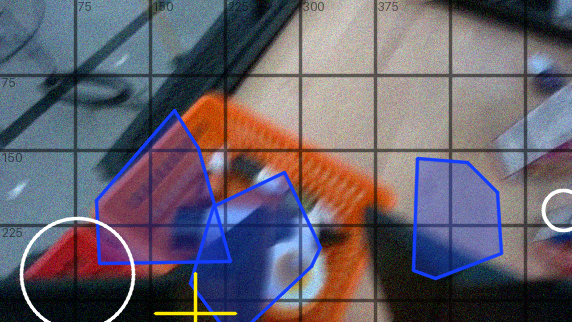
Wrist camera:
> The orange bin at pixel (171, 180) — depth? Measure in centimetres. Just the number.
21.0
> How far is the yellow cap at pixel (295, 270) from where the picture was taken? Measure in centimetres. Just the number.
11.4
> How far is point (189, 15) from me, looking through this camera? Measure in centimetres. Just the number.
153.0
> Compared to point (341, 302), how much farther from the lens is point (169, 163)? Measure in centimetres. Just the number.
5.3
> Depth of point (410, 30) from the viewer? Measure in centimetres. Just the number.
34.2
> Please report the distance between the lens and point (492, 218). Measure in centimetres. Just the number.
23.9
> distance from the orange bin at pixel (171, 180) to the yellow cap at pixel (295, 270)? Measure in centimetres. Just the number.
13.3
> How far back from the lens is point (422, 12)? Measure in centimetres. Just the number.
36.0
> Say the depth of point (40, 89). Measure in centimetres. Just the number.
127.3
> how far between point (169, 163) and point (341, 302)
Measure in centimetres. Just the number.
14.5
